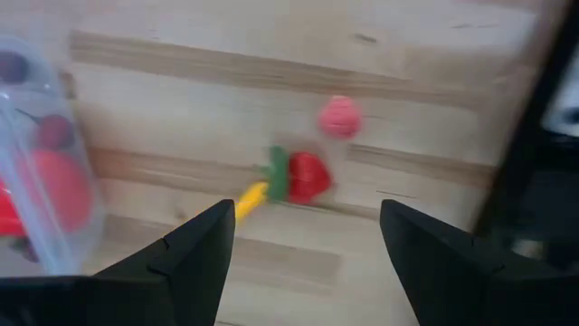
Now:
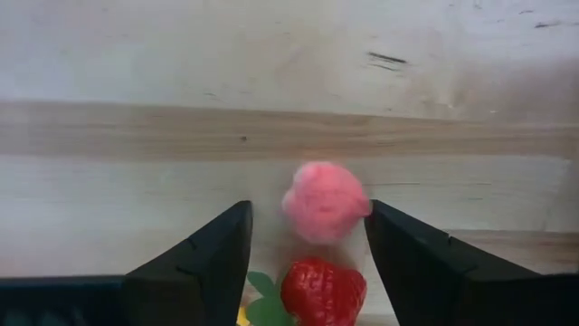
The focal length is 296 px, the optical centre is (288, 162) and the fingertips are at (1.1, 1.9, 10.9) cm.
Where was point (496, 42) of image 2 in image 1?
[431, 34]
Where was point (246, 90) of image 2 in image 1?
[287, 49]
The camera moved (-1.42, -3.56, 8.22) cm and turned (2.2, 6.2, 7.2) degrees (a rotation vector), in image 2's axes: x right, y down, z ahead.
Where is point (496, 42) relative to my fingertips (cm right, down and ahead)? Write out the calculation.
In image 1: (431, 34)
Lens distortion: small
Corrected for the turn = (431, 34) rotated by (-2.2, -6.2, -7.2) degrees = (376, 38)
Disparity in x = 376 − 496 = -120 px
Pixels from centre = 376 − 288 = 88 px
Depth = (focal length × move right − pixels from centre × move ahead) ÷ disparity = (296 × (-1.42) − 88 × 8.22) ÷ (-120) = (-420.32 − 723.36) ÷ (-120) = -1143.68 ÷ (-120) = 9.5 cm
Right of the camera = (x − centre x) × depth ÷ focal length = (496 − 288) × 9.5 ÷ 296 = 6.7 cm
Down from the camera = (y − centre y) × depth ÷ focal length = (42 − 162) × 9.5 ÷ 296 = -3.9 cm
Offset = (right, down, depth) − fingertips = (6.7, -3.9, 9.5) − (1.1, 1.9, 10.9) = (5.6, -5.8, -1.4) cm
If I closed now, would that point be between the fingertips? no
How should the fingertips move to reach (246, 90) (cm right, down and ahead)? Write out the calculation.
In image 1: (287, 49)
Lens distortion: small
Corrected for the turn = (287, 49) rotated by (-2.2, -6.2, -7.2) degrees = (242, 64)
Disparity in y = 64 − 90 = -26 px
Pixels from centre = 64 − 162 = -98 px
Depth = (focal length × move down − pixels from centre × move ahead) ÷ disparity = (296 × (-3.56) − (-98) × 8.22) ÷ (-26) = (-1053.76 − (-805.56)) ÷ (-26) = -248.2 ÷ (-26) = 9.5 cm
Right of the camera = (x − centre x) × depth ÷ focal length = (246 − 288) × 9.5 ÷ 296 = -1.3 cm
Down from the camera = (y − centre y) × depth ÷ focal length = (90 − 162) × 9.5 ÷ 296 = -2.3 cm
Offset = (right, down, depth) − fingertips = (-1.3, -2.3, 9.5) − (1.1, 1.9, 10.9) = (-2.4, -4.2, -1.4) cm
If I closed now, would that point be between the fingertips? no
